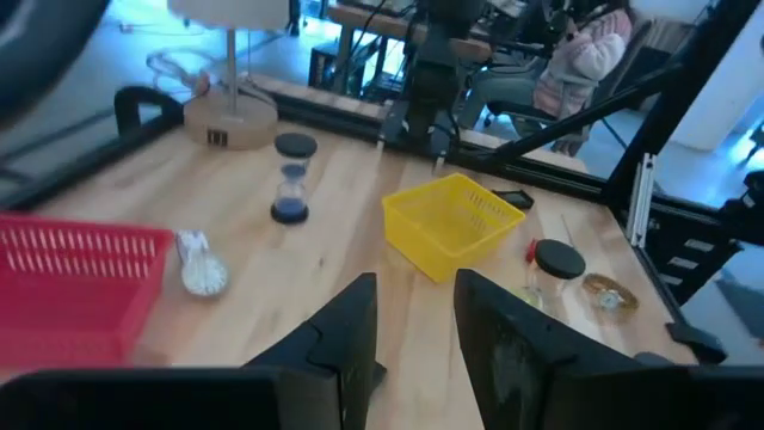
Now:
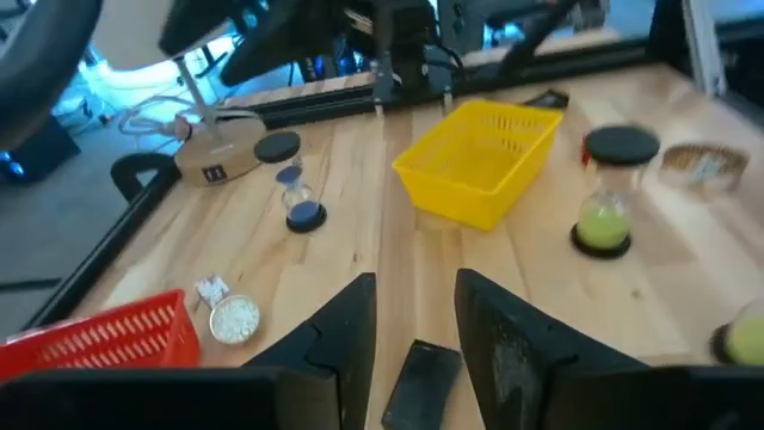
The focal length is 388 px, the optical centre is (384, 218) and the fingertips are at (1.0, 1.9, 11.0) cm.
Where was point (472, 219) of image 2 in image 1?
[428, 269]
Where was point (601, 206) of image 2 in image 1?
[528, 296]
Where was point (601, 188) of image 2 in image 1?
[534, 284]
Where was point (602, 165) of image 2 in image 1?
[539, 267]
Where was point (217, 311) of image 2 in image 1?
[192, 262]
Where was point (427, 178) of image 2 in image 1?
[407, 222]
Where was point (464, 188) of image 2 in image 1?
[433, 242]
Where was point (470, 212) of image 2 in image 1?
[429, 263]
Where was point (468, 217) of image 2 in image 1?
[425, 267]
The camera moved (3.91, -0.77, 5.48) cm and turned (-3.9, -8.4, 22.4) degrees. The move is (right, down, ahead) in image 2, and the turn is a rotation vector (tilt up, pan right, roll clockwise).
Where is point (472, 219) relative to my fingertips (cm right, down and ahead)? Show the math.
Match in image 1: (428, 269)
Lens distortion: small
Without the rotation = (428, 269) rotated by (3.9, 8.4, -22.4) degrees = (497, 212)
Disparity in x = 497 − 472 = 25 px
Pixels from centre = 497 − 384 = 113 px
Depth = (focal length × move right − pixels from centre × move ahead) ÷ disparity = (388 × 3.91 − 113 × 5.48) ÷ 25 = (1517.08 − 619.24) ÷ 25 = 897.84 ÷ 25 = 35.9 cm
Right of the camera = (x − centre x) × depth ÷ focal length = (472 − 384) × 35.9 ÷ 388 = 8.1 cm
Down from the camera = (y − centre y) × depth ÷ focal length = (219 − 218) × 35.9 ÷ 388 = 0.1 cm
From the fingertips = (right, down, depth) − fingertips = (8.1, 0.1, 35.9) − (1.0, 1.9, 11.0) = (7.1, -1.8, 24.9) cm
Is that point where the fingertips would close? no
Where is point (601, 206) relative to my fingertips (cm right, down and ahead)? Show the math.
Match in image 1: (528, 296)
Lens distortion: small
Without the rotation = (528, 296) rotated by (3.9, 8.4, -22.4) degrees = (610, 198)
Disparity in x = 610 − 601 = 9 px, too small to triangulate
Estimated depth ≈ 30.3 cm
Right of the camera ≈ 17.1 cm
Down from the camera ≈ -1.0 cm
From the fingertips = (right, down, depth) − fingertips = (17.1, -1.0, 30.3) − (1.0, 1.9, 11.0) = (16.1, -2.9, 19.3) cm
Is that point where the fingertips would close? no
